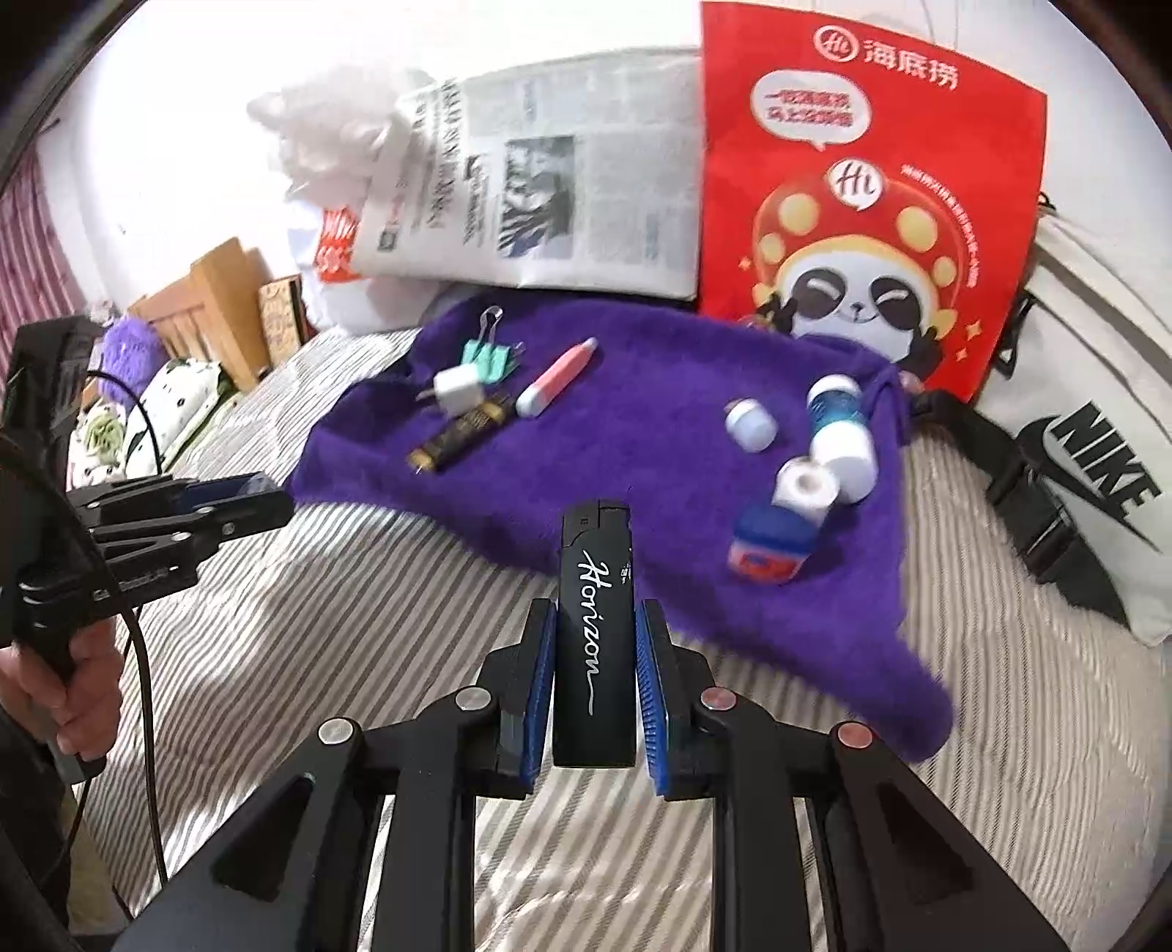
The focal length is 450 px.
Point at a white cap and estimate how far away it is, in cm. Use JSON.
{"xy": [751, 423], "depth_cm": 24.0}
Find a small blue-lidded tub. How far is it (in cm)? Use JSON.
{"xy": [770, 546], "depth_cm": 17.5}
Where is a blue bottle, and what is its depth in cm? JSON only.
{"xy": [843, 429], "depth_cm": 20.8}
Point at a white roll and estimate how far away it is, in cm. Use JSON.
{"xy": [806, 488], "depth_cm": 19.1}
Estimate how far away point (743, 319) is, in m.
0.29
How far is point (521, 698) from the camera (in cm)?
7.8
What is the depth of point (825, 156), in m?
0.19
